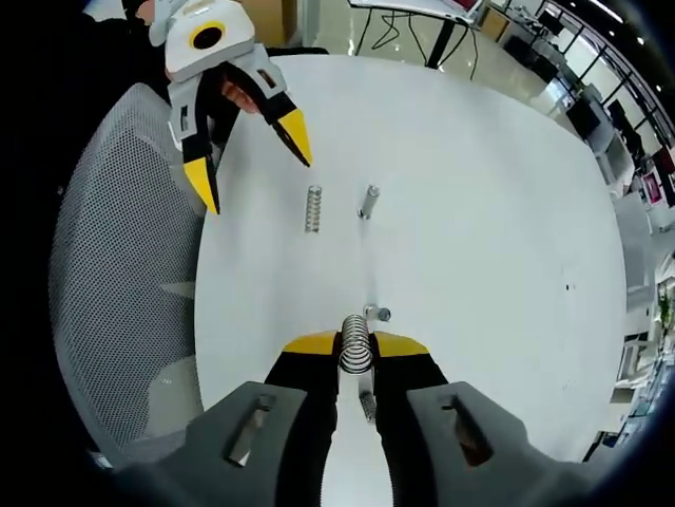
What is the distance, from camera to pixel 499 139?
1.118 ft

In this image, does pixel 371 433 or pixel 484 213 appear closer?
pixel 371 433

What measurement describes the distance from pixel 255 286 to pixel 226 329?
0.194 ft

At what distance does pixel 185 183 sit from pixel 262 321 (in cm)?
20.3

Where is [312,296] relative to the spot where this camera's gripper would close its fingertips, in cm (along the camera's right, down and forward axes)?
(-3.8, -0.8, 10.0)

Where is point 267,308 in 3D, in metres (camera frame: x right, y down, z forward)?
(-0.081, 0.067, 0.216)

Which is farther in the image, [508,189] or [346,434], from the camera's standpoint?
[508,189]

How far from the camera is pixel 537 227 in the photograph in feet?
0.97

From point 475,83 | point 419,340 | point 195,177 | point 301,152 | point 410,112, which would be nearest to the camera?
point 195,177

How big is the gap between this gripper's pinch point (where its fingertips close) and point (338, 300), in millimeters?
103

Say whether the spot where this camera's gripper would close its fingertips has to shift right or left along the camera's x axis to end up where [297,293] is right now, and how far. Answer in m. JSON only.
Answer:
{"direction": "left", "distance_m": 0.053}

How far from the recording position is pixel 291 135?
0.16m

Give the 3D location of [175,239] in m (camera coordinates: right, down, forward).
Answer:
(-0.214, -0.007, 0.223)

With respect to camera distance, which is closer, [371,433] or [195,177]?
[195,177]

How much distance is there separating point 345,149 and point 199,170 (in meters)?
0.20

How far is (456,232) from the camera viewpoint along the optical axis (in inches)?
10.56

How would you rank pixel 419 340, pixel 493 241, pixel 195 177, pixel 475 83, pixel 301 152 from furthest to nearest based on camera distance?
pixel 475 83
pixel 493 241
pixel 419 340
pixel 301 152
pixel 195 177

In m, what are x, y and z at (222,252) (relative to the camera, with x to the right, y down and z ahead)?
(-0.141, 0.010, 0.229)

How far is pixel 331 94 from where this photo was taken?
0.33 metres

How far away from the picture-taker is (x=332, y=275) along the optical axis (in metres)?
0.23

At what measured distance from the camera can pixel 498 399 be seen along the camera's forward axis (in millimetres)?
199

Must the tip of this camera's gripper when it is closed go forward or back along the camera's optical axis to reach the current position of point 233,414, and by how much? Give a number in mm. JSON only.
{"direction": "back", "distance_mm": 81}

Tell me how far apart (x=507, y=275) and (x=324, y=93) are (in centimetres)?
41.4

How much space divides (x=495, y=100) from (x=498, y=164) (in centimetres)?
24.1

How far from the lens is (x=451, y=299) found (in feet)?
0.79

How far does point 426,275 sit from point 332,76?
39.0 cm

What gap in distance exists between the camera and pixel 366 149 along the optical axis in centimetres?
29.2
